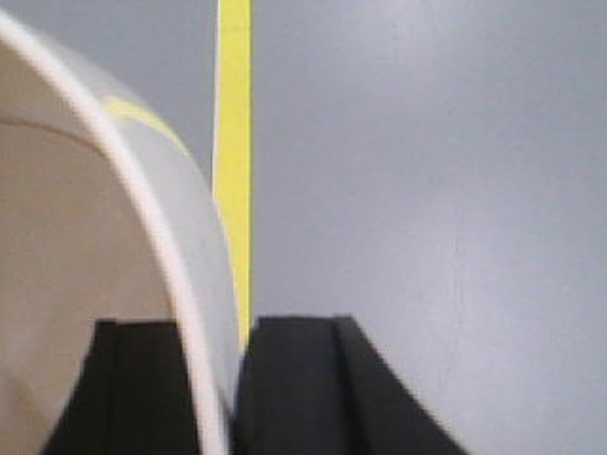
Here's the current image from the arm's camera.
nearer item, the spot at pixel (82, 205) vs the spot at pixel (446, 393) ... spot at pixel (82, 205)
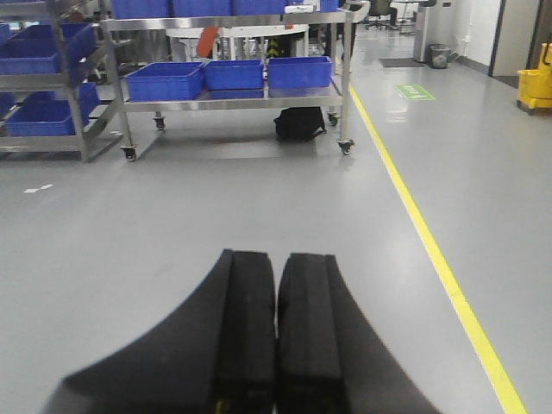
nearer item, the spot at pixel (140, 359) vs the spot at pixel (367, 280) ... spot at pixel (140, 359)
